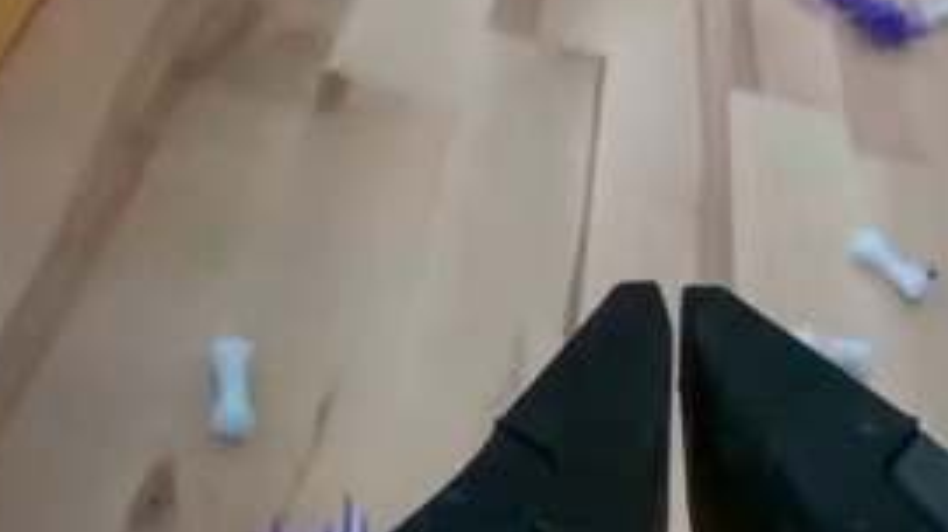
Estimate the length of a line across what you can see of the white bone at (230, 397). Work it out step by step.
Physical size ≈ 2.4 cm
Endpoints: (230, 337), (230, 439)
Size in pixels = 439 − 337 = 102 px
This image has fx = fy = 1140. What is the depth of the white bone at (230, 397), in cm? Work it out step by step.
Distance from the camera = focal length × physical size ÷ size in pixels = 1140 × 2.4 ÷ 102 = 26.8 cm
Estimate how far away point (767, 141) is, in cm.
37.8
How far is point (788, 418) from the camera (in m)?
0.08
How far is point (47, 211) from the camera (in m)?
0.28
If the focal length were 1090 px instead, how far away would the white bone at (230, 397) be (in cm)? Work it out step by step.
Distance from the camera = focal length × physical size ÷ size in pixels = 1090 × 2.4 ÷ 102 = 25.6 cm
